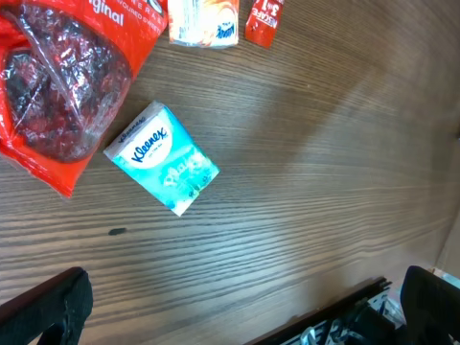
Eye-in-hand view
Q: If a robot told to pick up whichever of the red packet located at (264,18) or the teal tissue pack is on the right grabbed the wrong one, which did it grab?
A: the teal tissue pack
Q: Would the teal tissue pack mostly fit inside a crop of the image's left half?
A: yes
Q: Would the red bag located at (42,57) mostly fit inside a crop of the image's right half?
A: no
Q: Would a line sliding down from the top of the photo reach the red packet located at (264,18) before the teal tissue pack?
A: yes
